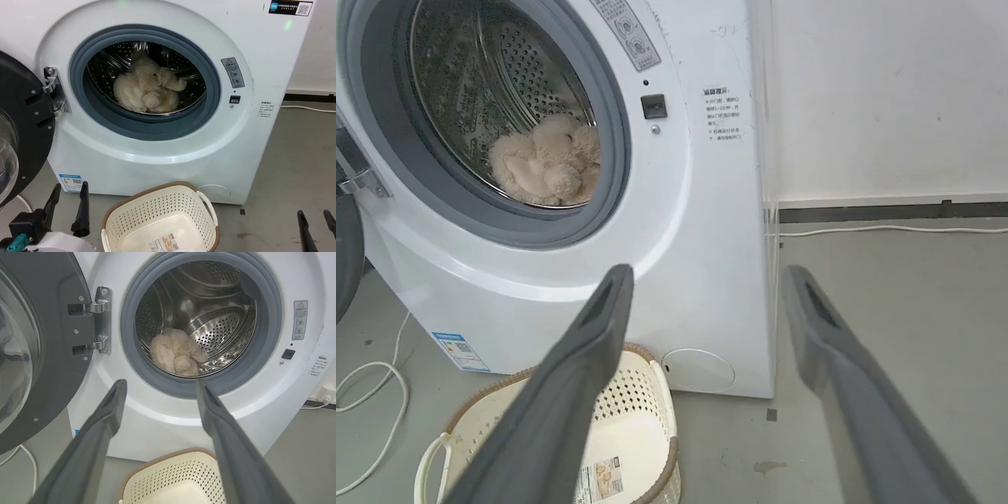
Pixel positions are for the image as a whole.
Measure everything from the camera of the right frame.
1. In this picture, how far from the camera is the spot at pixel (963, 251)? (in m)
Approx. 0.775 m
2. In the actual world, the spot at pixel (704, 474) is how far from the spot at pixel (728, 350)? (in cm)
Approx. 18.7 cm
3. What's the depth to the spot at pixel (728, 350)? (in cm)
Approx. 52.3 cm
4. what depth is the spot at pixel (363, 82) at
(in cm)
Approx. 42.7 cm
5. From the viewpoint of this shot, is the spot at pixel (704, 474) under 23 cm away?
No
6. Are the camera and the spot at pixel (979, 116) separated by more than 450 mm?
Yes
